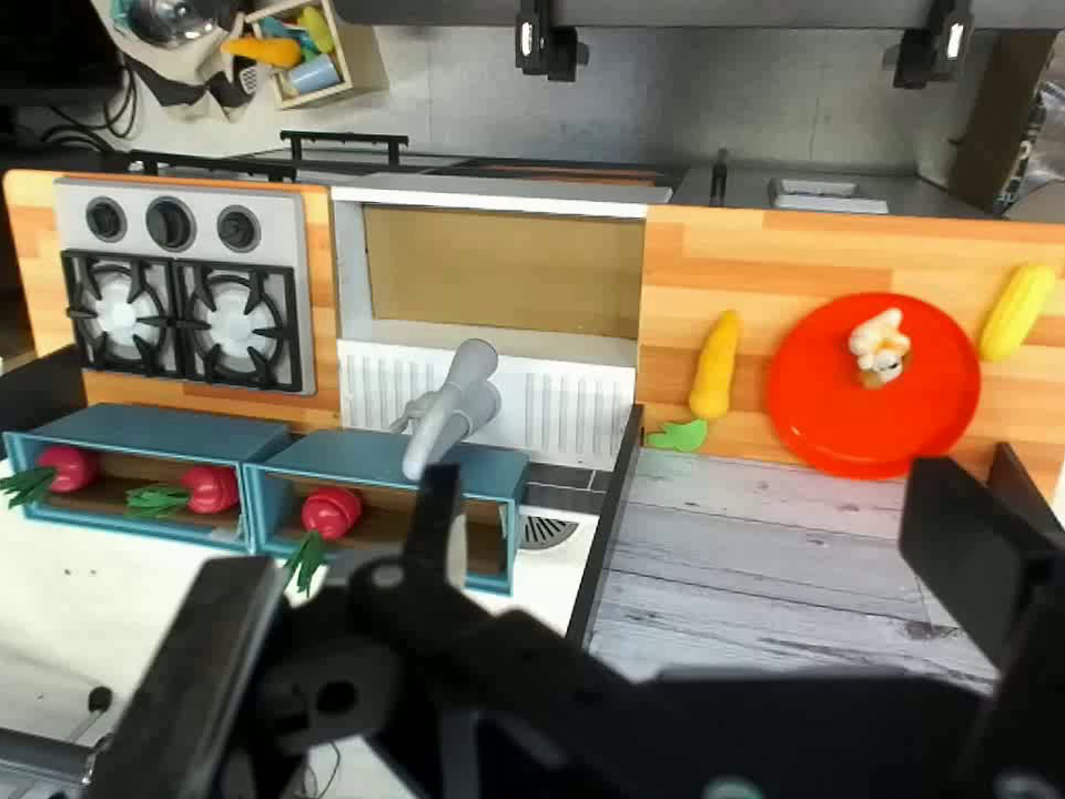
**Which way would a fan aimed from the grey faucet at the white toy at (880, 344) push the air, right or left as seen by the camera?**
Right

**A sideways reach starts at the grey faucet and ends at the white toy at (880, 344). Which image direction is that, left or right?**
Right

